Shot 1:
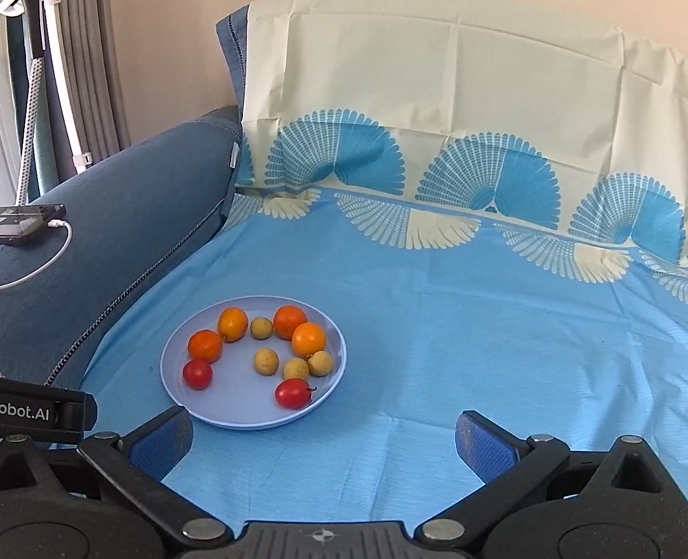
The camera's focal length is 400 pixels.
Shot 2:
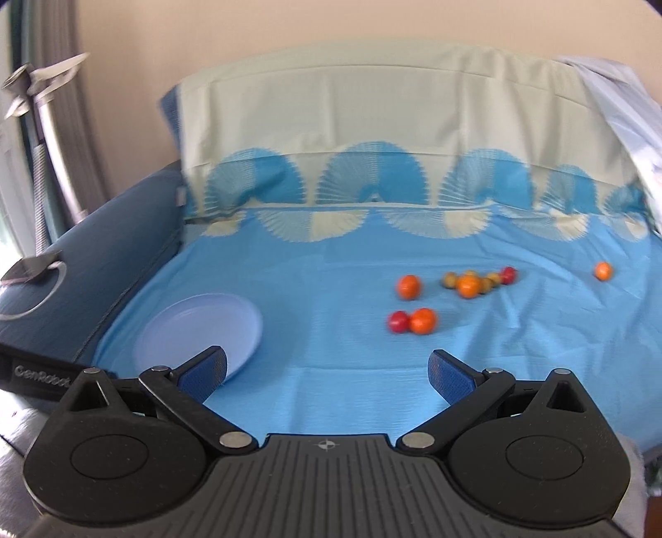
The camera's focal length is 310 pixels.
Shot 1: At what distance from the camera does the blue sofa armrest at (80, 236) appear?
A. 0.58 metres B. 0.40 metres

B.

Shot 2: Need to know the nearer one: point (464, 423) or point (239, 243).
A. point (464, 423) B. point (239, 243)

A.

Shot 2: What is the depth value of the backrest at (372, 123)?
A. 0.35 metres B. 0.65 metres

B.

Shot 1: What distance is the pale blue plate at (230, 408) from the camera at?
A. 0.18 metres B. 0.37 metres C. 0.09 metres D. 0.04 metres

B.

